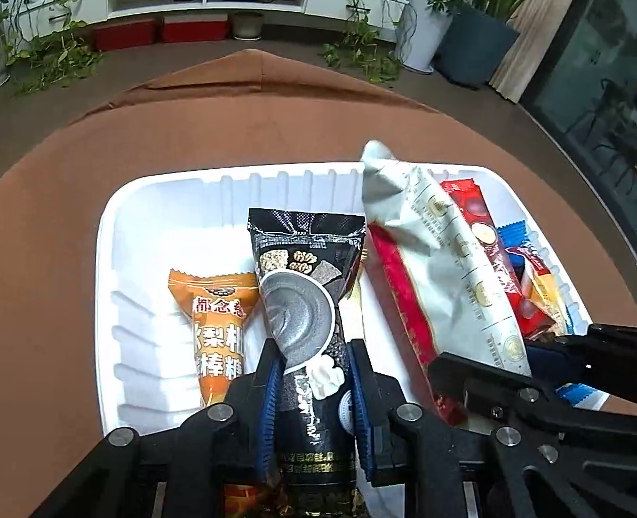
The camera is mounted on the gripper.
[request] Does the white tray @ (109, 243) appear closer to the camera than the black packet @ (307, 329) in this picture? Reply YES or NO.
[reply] NO
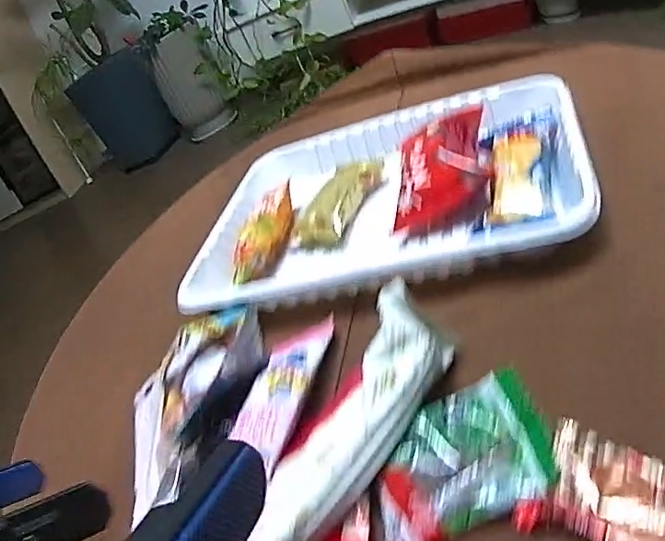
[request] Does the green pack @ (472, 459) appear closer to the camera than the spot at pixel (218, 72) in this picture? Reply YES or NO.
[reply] YES
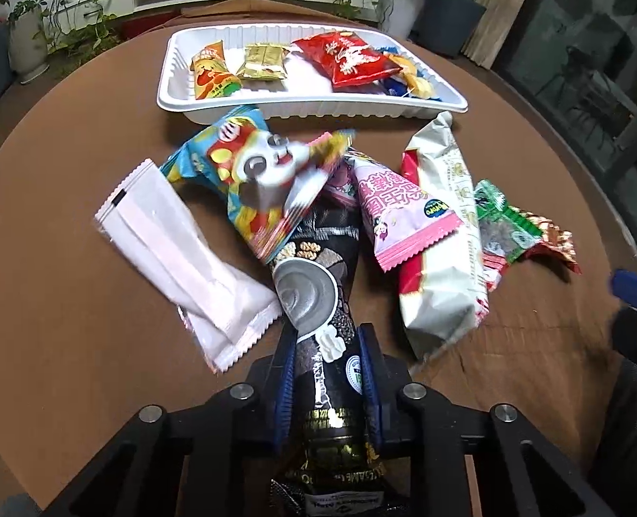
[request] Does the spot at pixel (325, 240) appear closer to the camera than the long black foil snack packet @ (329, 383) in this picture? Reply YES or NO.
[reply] NO
